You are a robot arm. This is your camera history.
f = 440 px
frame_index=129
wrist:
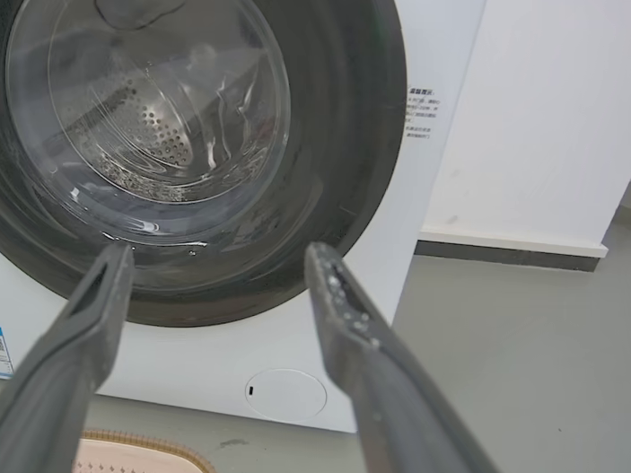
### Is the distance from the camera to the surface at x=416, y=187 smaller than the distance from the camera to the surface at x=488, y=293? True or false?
True

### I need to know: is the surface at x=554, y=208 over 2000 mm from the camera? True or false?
False

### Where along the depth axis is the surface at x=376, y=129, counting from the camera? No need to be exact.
401 mm

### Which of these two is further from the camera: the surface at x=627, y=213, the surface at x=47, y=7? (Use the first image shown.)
The surface at x=627, y=213

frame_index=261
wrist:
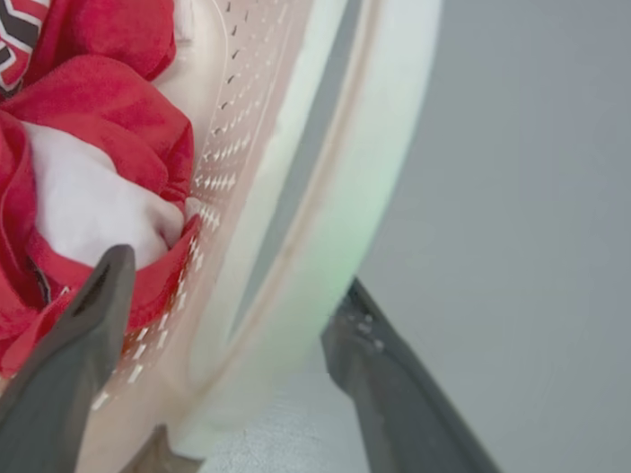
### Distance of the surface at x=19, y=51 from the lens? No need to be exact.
146 mm

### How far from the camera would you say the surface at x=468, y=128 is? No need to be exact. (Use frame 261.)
279 mm

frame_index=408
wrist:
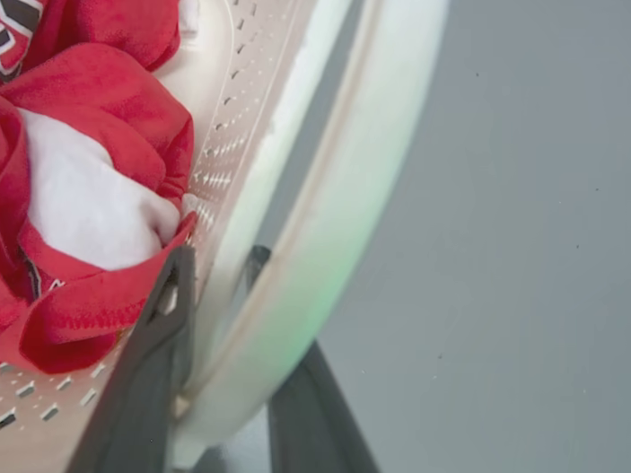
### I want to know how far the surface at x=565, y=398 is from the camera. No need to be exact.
458 mm

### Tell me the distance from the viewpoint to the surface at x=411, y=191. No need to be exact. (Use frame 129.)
485 mm

